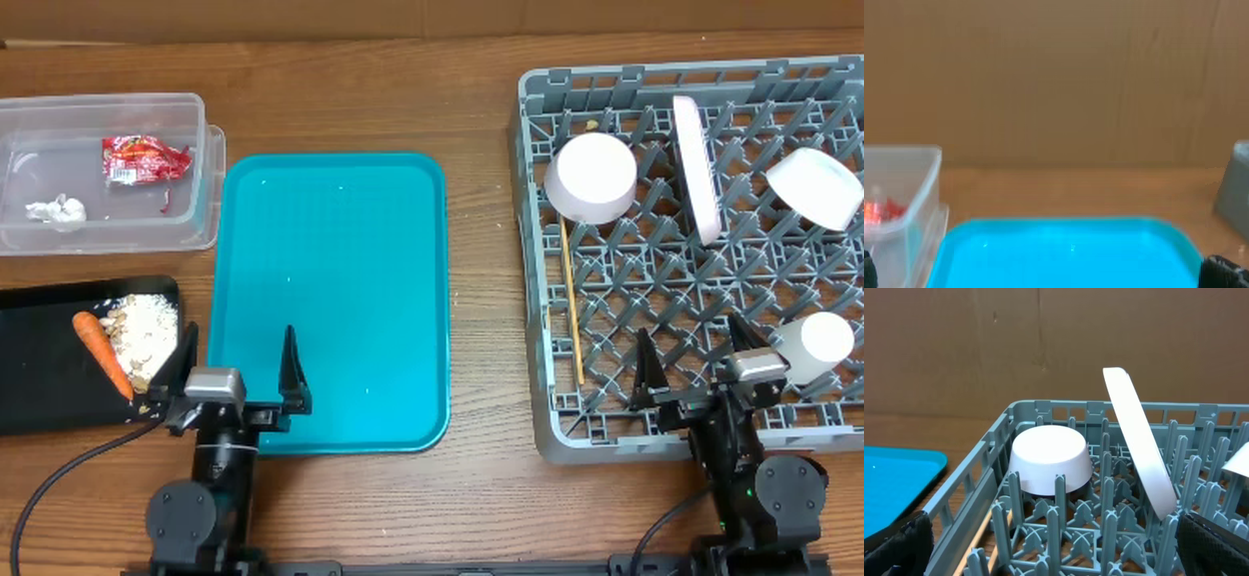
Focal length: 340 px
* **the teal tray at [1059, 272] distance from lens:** 0.377 m
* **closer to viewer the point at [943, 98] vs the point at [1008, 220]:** the point at [1008, 220]
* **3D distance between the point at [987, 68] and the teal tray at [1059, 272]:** 0.360 m
